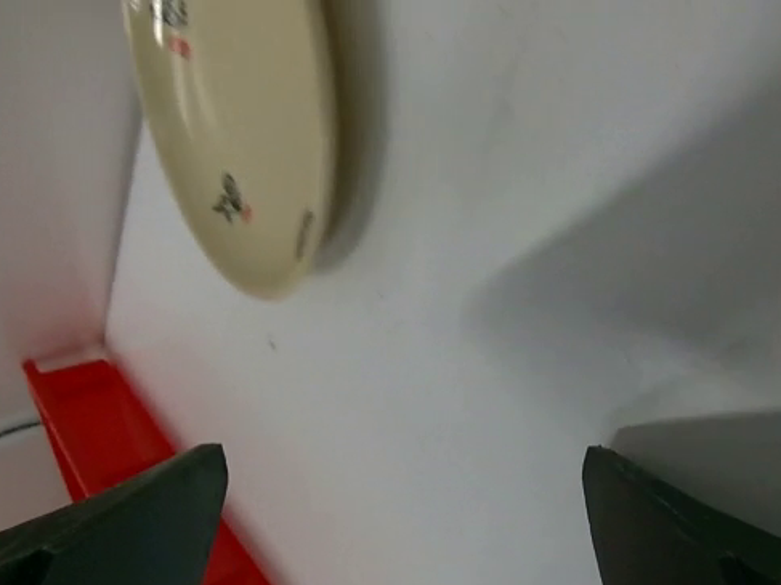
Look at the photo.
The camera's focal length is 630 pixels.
Measured along the approach axis, the fingertips are short of the plate located at (236, 72) by 15 cm.
The side offset from the fingertips to the plate located at (236, 72) works out to 6 cm to the left.
